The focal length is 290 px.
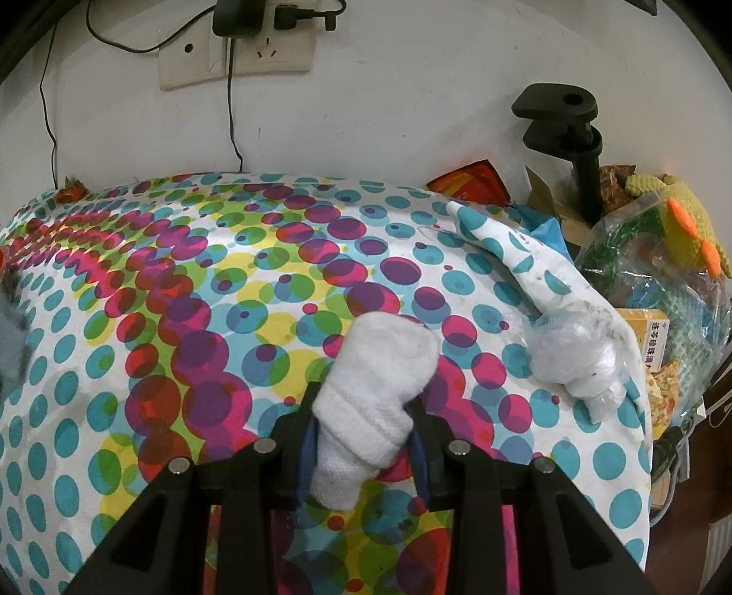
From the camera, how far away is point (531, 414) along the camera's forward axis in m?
0.129

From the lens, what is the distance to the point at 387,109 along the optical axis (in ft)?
0.772

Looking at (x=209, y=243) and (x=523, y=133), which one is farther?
(x=523, y=133)

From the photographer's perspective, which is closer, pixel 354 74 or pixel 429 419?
pixel 429 419

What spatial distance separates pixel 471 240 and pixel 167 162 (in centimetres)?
34.8

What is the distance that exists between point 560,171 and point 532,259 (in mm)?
186

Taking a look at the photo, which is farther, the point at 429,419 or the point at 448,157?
the point at 448,157

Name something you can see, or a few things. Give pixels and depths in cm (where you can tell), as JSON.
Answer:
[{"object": "crumpled clear plastic bag", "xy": [572, 361]}, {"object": "black clamp stand", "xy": [572, 136], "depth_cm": 17.6}, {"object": "yellow knitted toy", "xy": [678, 224]}, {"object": "white sock", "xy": [379, 380], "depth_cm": 8.9}, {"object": "blue sock", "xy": [4, 328]}]

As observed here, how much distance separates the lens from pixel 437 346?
0.328 ft

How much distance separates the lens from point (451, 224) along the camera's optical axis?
250 mm

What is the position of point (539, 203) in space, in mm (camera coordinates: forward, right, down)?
(269, 194, -108)

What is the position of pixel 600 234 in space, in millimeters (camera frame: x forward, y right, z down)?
(212, 233, -67)

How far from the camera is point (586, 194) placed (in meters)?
0.237

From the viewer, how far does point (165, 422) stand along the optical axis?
0.337 ft

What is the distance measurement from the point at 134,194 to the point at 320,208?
0.789ft

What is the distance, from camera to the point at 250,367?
132 mm

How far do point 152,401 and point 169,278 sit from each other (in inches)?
3.60

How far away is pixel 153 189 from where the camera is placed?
251 millimetres
